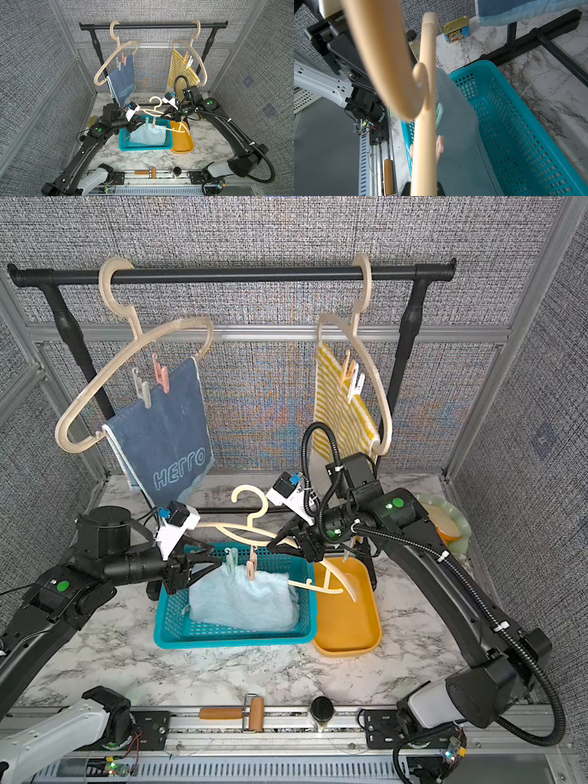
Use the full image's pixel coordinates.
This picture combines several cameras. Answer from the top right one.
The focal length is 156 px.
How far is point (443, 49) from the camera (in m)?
0.624
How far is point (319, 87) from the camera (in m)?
0.419
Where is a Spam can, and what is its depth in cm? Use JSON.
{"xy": [456, 29], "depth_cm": 57.8}
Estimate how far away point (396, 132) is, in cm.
52.1
